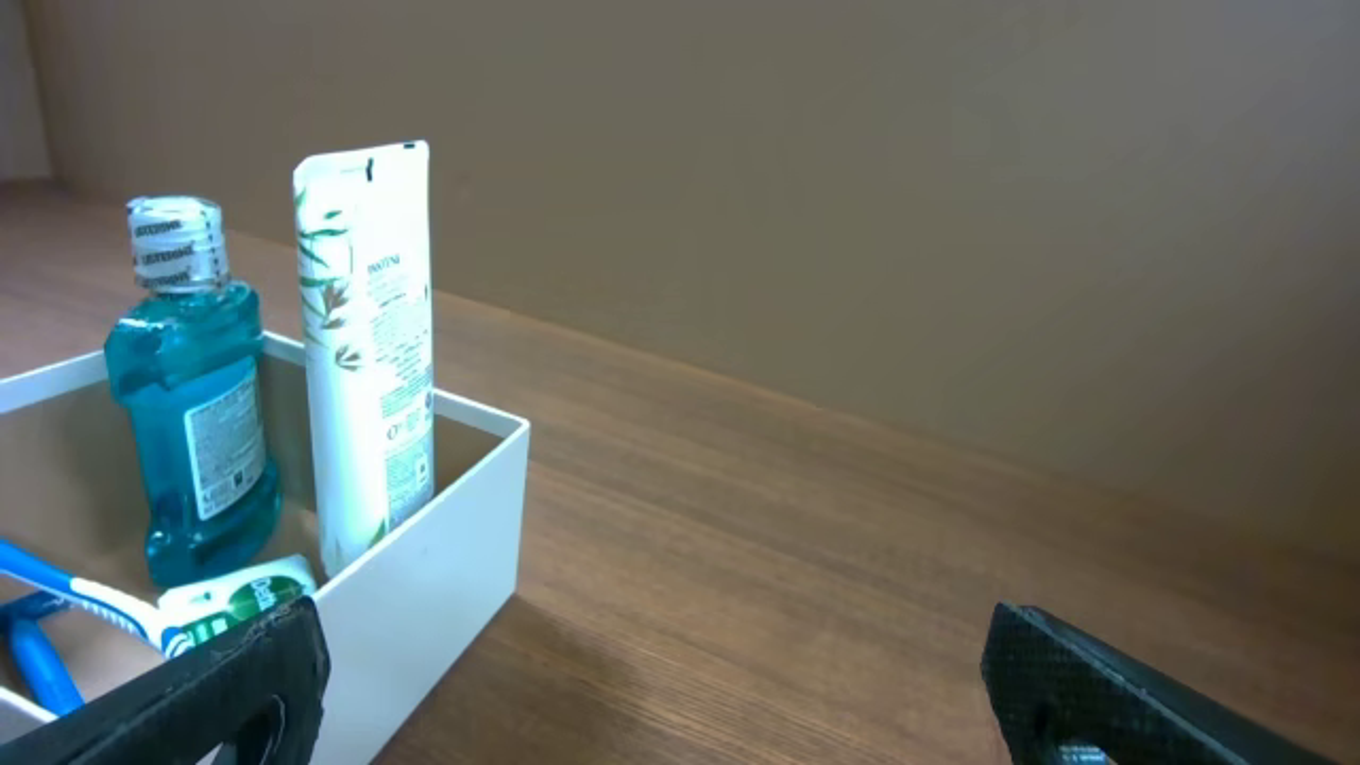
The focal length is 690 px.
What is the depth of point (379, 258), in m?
0.251
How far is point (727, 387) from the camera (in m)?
0.628
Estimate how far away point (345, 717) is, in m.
0.230
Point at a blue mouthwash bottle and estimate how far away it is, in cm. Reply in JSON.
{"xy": [181, 349], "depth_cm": 26.7}
